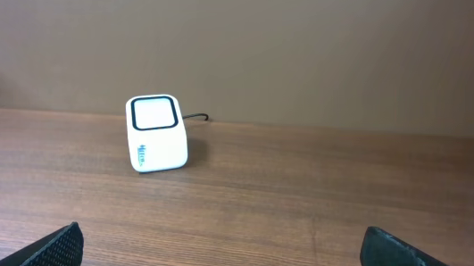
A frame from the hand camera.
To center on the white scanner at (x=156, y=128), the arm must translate left.
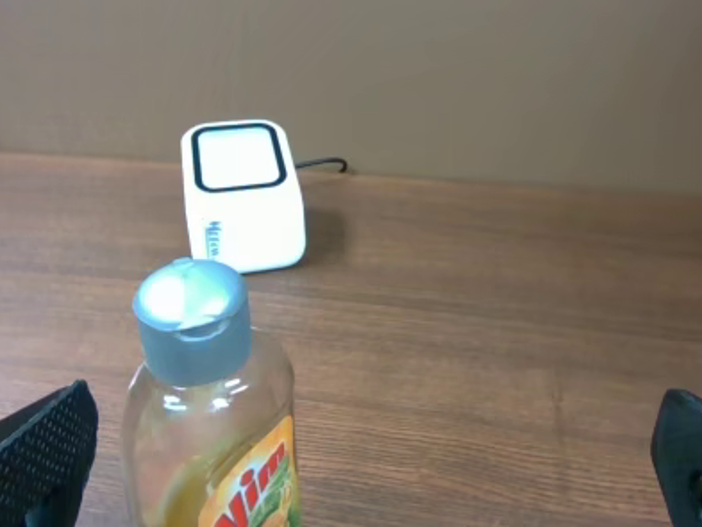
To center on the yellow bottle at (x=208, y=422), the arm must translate left.
